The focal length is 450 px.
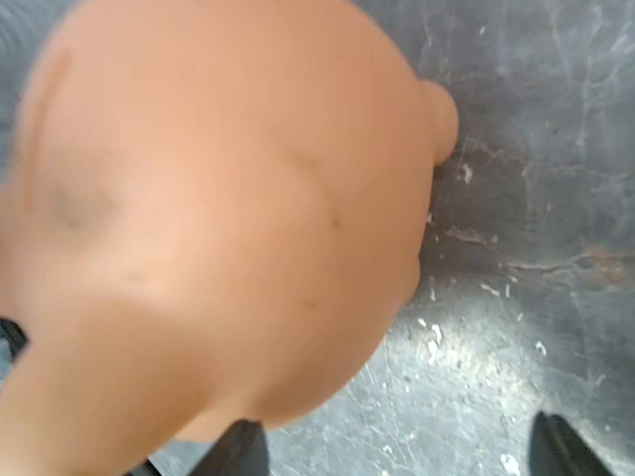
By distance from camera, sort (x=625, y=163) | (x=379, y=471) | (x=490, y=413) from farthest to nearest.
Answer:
(x=379, y=471) → (x=490, y=413) → (x=625, y=163)

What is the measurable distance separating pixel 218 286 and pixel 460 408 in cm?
9.8

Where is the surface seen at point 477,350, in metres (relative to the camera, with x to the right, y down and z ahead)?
(0.052, 0.034, 0.142)

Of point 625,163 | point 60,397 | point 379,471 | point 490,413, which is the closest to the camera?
point 60,397

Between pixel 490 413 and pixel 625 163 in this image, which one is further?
pixel 490 413

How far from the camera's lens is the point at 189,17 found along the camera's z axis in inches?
3.47

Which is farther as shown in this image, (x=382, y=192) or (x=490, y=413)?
(x=490, y=413)

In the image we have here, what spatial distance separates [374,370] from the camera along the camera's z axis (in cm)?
17.2

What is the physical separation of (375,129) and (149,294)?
0.05 m

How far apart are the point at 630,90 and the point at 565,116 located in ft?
0.06

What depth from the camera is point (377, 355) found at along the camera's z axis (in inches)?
6.74

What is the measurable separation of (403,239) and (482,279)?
44 millimetres

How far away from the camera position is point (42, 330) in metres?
0.09

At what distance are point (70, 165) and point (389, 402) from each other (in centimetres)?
12.5

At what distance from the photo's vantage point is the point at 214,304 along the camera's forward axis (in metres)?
0.09

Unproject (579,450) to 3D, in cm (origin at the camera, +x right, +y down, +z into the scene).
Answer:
(4.7, 3.6, 7.8)

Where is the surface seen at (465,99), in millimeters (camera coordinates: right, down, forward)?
(49, -43, 139)

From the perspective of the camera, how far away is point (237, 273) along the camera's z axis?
90mm

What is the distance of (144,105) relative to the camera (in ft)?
0.28

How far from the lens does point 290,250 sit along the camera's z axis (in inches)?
3.59

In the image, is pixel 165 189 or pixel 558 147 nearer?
pixel 165 189

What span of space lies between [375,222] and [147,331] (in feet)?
0.16

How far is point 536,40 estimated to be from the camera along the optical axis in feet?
0.40
